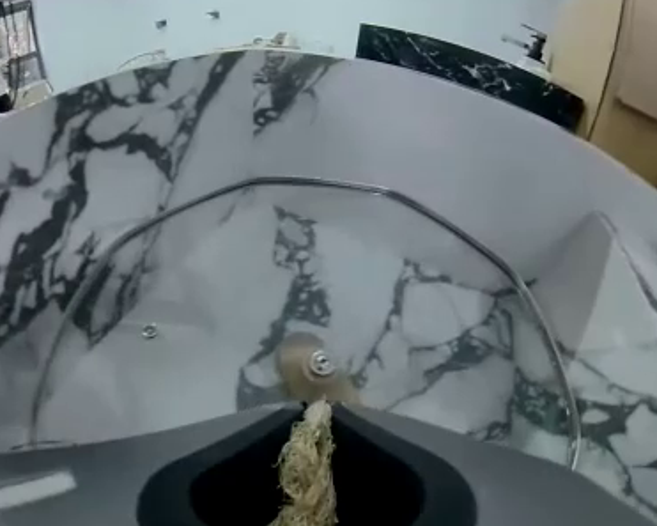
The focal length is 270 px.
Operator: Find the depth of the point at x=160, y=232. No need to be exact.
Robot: Its depth is about 190 mm.
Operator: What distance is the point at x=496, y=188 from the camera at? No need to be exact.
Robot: Around 196 mm.
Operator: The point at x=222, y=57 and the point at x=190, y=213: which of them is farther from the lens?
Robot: The point at x=190, y=213 is deeper.
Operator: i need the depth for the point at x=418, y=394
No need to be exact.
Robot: It's about 181 mm away.
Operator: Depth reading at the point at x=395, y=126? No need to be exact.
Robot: Around 200 mm.
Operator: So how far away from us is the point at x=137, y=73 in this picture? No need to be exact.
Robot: Looks like 119 mm.
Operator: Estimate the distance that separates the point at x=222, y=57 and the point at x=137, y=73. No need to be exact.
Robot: Around 78 mm, point to point.
